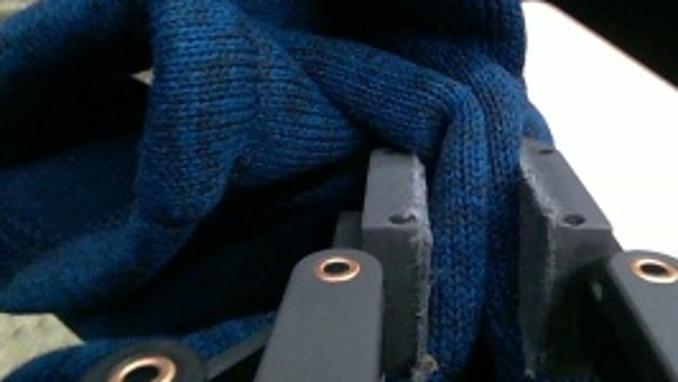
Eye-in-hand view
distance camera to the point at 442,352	9 centimetres
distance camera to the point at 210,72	9 centimetres
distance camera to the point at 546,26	68 centimetres
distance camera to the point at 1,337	27 centimetres
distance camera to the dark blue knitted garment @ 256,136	9 centimetres
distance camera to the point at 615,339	7 centimetres
